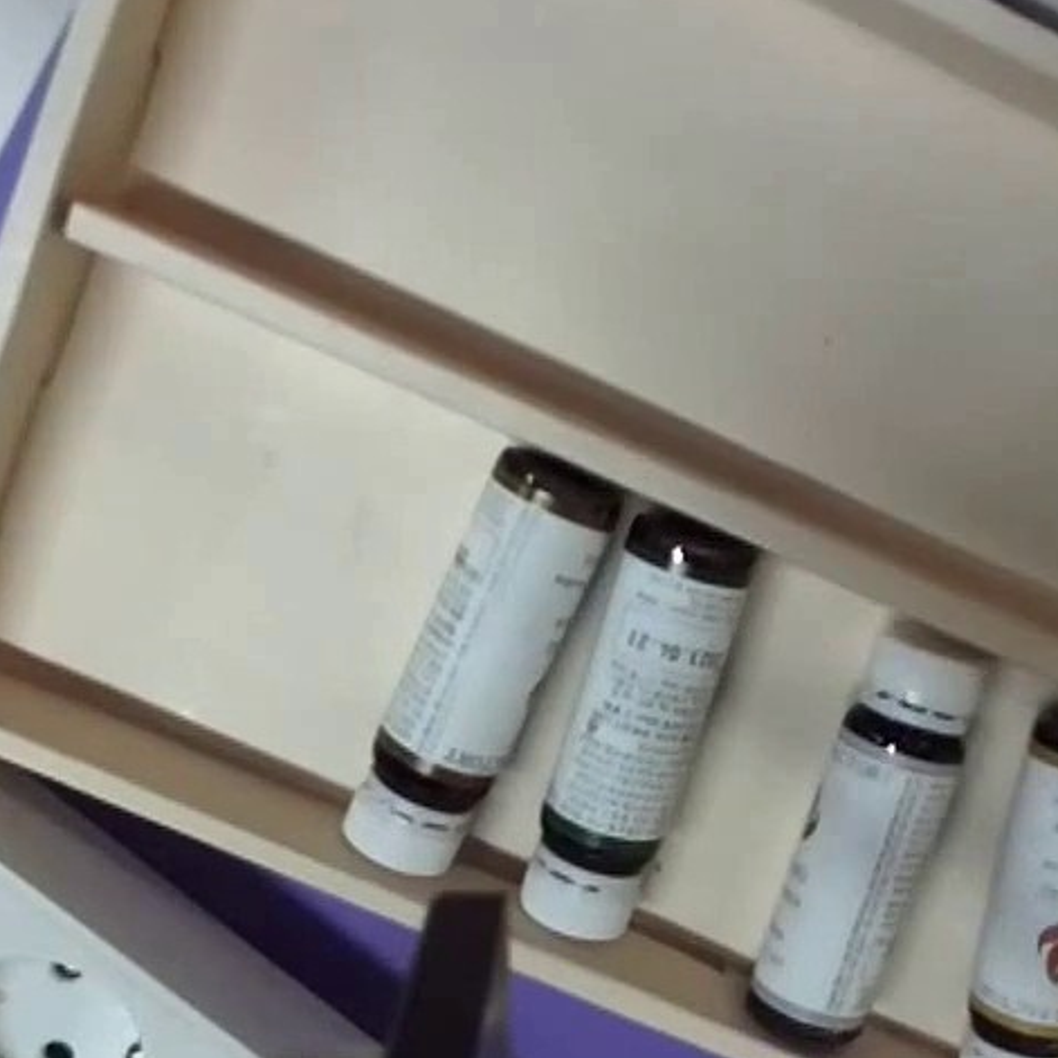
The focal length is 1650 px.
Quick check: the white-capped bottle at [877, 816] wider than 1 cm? yes
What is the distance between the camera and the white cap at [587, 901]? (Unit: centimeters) 31.1
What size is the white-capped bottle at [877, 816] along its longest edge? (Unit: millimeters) 81
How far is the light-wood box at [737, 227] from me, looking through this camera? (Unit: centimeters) 29.0
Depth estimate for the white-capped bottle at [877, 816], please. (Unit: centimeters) 30.4
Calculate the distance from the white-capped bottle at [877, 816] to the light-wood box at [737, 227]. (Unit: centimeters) 10.8
